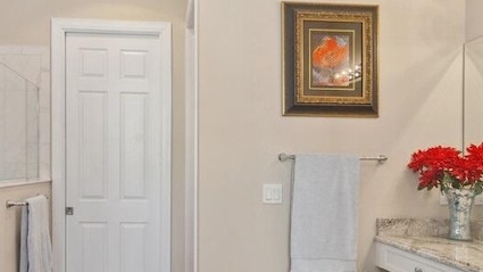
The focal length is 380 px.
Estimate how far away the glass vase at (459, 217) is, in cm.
202.0
